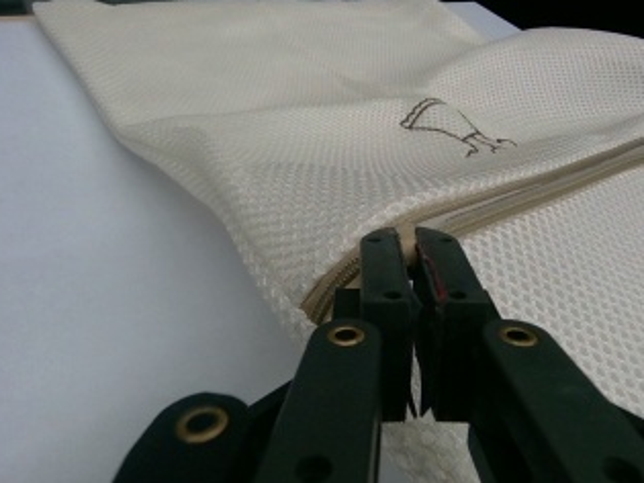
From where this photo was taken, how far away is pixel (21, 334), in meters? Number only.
0.184

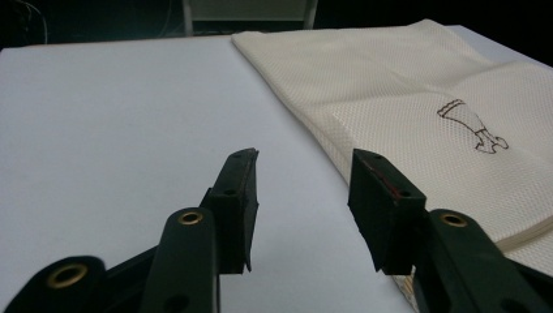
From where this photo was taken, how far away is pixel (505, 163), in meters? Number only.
0.271

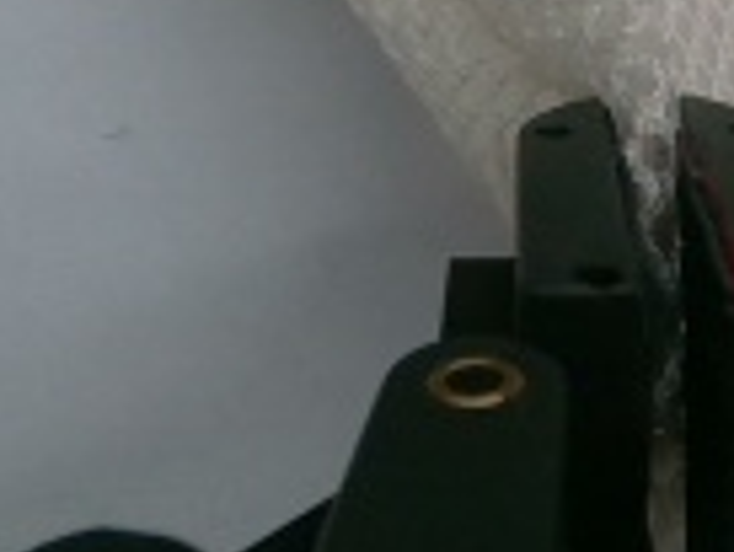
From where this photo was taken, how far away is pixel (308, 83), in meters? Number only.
0.151

